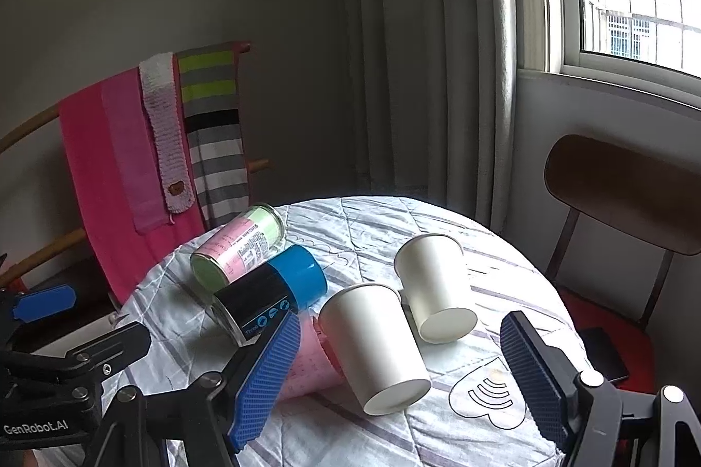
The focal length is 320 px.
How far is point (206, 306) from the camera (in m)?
0.322
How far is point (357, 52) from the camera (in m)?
1.098
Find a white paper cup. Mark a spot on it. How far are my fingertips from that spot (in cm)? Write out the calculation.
Where the fingertips would meet: pixel (401, 321), depth ≈ 12.9 cm
White paper cup: pixel (362, 321), depth ≈ 22.3 cm
Ahead = object depth - fingertip depth = 22.3 - 12.9 = 9.4 cm
Right of the fingertips ≈ -2.7 cm
Down from the fingertips ≈ 2.7 cm
Distance = sqrt(ahead^2 + right^2 + down^2) = sqrt(9.4^2 + (-2.7)^2 + 2.7^2) = 10.1 cm
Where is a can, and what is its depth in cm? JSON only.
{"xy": [238, 248], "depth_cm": 34.0}
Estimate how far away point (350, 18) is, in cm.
103.5
